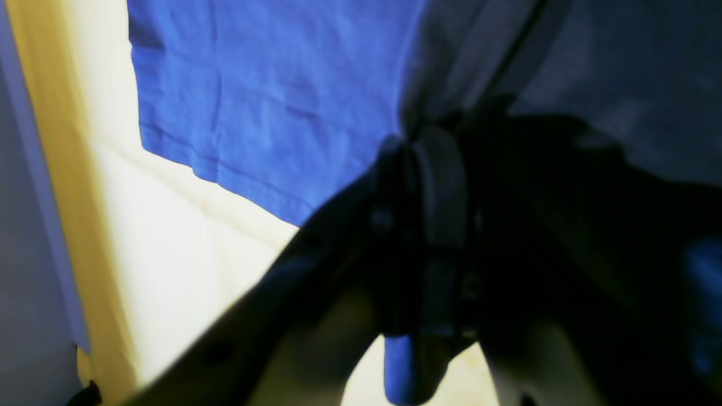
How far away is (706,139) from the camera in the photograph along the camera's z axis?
95 mm

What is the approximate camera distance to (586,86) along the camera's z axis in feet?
0.36

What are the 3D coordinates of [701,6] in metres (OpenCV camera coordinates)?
(0.077, -0.044, 0.093)

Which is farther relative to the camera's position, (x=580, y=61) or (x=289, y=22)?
(x=289, y=22)

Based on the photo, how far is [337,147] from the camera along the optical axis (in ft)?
0.65

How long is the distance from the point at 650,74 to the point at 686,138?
0.056ft

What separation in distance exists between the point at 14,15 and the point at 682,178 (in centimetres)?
53.4

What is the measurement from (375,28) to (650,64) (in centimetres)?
9.8

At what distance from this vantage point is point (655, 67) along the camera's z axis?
0.320 ft

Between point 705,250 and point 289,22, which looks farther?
point 289,22

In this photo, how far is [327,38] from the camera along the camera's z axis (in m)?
0.18

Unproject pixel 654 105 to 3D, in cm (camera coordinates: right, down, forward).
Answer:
(6.9, -2.3, 10.0)

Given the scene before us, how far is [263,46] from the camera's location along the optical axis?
211 mm

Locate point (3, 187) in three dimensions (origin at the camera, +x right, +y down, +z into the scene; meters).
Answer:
(-0.346, -0.017, 0.503)

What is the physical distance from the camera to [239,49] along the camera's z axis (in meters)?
0.22

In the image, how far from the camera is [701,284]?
0.11m

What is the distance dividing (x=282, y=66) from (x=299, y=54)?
1.2cm

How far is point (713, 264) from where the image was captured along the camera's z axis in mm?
105

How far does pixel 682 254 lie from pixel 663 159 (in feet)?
0.08

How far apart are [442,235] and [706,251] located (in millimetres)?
71
